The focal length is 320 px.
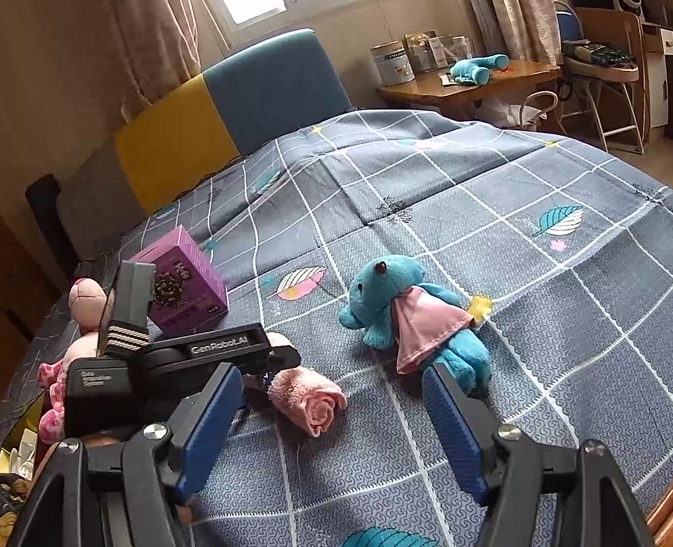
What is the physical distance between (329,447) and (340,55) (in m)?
1.302

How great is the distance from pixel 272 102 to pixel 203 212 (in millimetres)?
417

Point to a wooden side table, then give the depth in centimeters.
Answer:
(478, 92), 72.1 centimeters

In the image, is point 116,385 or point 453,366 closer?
point 116,385

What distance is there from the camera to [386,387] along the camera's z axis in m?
0.248

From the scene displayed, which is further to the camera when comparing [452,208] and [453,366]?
[452,208]

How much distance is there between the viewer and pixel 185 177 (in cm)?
90.2

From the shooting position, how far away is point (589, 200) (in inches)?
12.02

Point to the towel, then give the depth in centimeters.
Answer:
[307,398], 22.5 centimeters

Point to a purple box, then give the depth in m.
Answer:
[186,287], 0.373 m

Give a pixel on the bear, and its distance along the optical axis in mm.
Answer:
(405, 310), 256 mm

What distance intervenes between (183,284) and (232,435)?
0.198 m

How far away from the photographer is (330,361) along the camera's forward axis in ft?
0.953

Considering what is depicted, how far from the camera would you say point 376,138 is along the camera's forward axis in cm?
60.0

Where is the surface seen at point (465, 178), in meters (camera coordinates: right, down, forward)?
(0.191, -0.142, 0.436)

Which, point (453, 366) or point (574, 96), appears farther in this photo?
point (574, 96)

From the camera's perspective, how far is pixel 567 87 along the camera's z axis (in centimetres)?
104.1

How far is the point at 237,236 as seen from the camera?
578 millimetres

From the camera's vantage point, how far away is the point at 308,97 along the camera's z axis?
34.29 inches

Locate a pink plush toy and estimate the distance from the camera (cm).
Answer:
(86, 303), 37.3 cm

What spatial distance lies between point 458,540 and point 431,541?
0.017 m

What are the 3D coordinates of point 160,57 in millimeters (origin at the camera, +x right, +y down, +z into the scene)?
(-580, -724, 773)
